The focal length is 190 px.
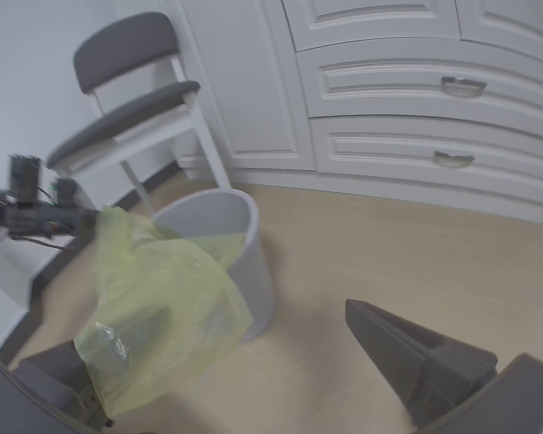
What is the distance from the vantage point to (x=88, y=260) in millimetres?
679

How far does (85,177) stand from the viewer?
296mm

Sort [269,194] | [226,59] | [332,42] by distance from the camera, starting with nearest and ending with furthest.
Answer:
[332,42]
[226,59]
[269,194]

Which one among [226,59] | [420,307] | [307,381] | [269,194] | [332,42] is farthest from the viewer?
[269,194]

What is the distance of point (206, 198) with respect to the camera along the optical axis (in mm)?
353

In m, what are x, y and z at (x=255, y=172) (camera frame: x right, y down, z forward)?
(-0.062, -0.183, 0.772)

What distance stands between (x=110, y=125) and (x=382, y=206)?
0.713 metres

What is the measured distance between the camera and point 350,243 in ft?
1.569

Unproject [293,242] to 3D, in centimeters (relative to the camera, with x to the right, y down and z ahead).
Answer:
(6.0, 6.9, 52.9)

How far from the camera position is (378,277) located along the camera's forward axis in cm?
38.7

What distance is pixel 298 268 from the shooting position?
45.9 cm

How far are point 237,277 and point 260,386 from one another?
23.3 centimetres

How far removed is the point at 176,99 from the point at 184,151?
0.660 meters

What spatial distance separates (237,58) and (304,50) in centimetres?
21.5

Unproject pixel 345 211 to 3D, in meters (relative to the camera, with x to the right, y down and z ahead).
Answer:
(0.227, -0.017, 0.574)

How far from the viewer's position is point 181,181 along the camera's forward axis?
1077 millimetres

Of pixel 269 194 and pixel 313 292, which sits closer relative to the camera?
pixel 313 292

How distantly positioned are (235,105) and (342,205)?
0.491 metres

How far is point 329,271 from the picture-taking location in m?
0.432

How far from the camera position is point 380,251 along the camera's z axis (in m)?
0.436

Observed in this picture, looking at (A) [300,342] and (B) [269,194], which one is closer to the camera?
(A) [300,342]

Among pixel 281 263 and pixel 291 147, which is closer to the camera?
pixel 281 263

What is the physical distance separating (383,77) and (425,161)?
24.1 centimetres
